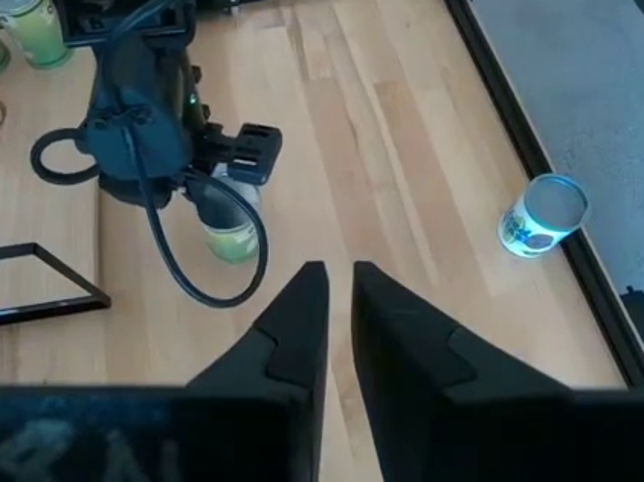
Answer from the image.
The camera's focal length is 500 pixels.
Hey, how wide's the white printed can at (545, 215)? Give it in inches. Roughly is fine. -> ~2 inches
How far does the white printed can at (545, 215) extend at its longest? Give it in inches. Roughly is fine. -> ~4 inches
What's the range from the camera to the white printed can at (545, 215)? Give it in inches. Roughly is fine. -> ~20 inches
